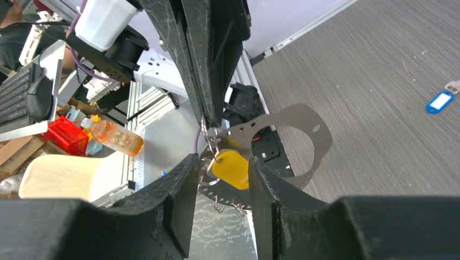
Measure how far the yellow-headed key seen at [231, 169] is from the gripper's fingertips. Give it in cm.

approx 1.2 centimetres

